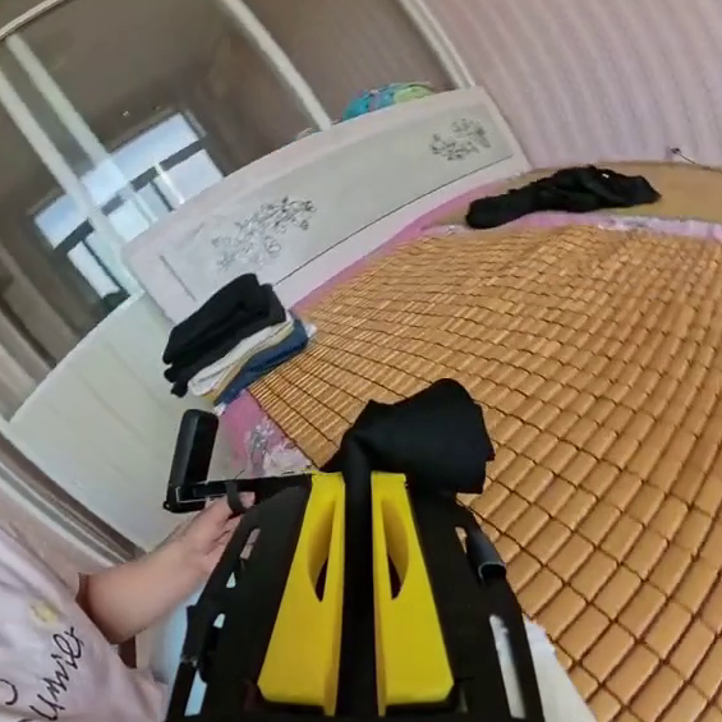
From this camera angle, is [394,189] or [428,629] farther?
[394,189]

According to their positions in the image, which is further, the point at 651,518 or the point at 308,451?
the point at 308,451

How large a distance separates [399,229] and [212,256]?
735 mm

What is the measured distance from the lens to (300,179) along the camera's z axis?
1.289m

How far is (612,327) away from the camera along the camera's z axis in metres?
0.461

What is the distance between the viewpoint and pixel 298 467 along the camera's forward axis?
1.724 feet

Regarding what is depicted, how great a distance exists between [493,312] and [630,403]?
32.6 centimetres

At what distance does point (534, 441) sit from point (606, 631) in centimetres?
21.2

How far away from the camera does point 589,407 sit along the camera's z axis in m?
0.365

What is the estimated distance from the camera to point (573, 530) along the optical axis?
25.3 centimetres

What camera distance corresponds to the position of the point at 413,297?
85.7 cm

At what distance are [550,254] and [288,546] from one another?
0.844 meters

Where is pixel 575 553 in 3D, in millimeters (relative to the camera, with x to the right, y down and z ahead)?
(182, 146, 235)

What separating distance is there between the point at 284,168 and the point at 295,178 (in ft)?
0.187

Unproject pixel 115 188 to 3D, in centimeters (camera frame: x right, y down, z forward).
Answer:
(-91.0, -73.5, 116.9)

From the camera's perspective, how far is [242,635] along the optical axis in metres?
0.053

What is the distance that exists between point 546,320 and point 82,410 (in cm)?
157.0

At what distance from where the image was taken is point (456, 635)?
0.175 ft

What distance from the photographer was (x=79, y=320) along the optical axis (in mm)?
1236

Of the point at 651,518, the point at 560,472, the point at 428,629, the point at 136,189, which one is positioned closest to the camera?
the point at 428,629

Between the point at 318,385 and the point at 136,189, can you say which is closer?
the point at 318,385

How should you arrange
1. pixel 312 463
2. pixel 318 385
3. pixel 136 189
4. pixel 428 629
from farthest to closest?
pixel 136 189 → pixel 318 385 → pixel 312 463 → pixel 428 629

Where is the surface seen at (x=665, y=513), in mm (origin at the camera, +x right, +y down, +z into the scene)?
(263, 106, 222)
